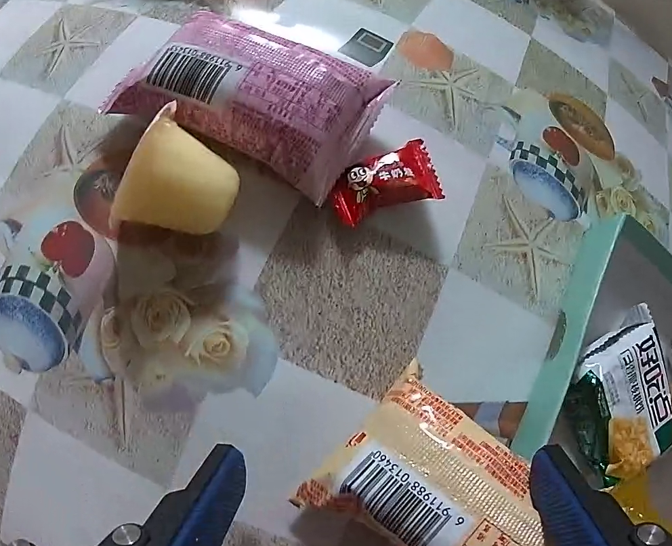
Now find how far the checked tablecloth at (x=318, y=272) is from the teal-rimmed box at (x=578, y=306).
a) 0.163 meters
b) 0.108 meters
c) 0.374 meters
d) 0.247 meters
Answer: b
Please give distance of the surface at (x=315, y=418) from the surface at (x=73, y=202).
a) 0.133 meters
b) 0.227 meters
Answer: a
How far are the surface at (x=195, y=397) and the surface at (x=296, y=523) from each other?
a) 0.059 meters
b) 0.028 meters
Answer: a
